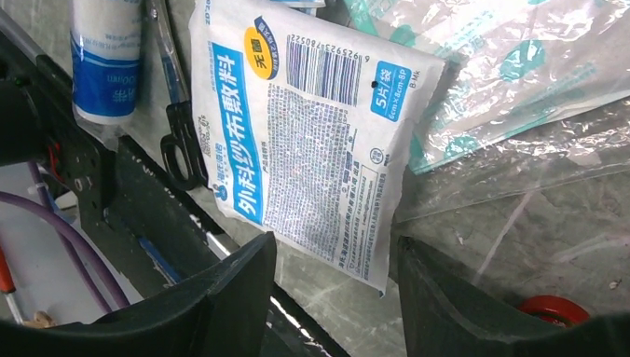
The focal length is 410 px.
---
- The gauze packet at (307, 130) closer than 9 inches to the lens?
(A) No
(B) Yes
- (B) Yes
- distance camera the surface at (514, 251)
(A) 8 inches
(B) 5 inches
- (B) 5 inches
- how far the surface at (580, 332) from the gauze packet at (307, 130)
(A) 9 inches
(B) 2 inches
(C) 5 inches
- (C) 5 inches
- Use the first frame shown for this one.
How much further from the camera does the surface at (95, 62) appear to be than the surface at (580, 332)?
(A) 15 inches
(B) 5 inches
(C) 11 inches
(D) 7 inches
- (D) 7 inches
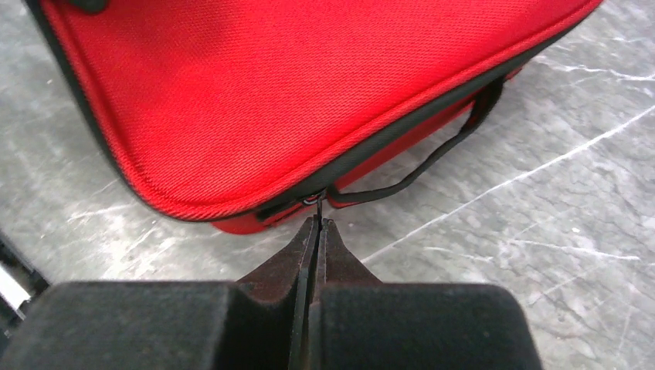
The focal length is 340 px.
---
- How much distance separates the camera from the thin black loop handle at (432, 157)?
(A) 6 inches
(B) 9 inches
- (B) 9 inches
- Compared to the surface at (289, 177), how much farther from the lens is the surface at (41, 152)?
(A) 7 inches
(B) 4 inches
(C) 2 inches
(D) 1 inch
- (B) 4 inches
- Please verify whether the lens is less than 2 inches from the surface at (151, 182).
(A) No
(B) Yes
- (A) No
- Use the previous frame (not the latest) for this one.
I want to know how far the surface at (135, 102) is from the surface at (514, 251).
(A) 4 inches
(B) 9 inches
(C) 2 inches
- (B) 9 inches
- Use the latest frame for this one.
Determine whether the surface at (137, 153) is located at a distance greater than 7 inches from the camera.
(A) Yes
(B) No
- (B) No
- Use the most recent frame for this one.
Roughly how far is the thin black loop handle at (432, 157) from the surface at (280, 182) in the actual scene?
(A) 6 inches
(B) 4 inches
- (A) 6 inches
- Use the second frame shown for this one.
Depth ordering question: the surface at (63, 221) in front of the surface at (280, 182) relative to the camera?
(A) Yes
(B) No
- (B) No
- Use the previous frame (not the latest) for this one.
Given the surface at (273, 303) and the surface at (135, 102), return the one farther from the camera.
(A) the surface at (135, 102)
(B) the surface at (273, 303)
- (A) the surface at (135, 102)
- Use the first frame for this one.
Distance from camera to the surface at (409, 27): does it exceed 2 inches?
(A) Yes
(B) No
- (A) Yes
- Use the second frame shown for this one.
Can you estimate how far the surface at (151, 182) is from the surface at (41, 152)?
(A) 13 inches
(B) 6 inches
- (B) 6 inches
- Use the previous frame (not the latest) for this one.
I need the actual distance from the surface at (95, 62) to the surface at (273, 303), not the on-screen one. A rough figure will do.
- 6 inches
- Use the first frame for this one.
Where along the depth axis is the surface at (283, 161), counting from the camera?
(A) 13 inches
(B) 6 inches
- (B) 6 inches
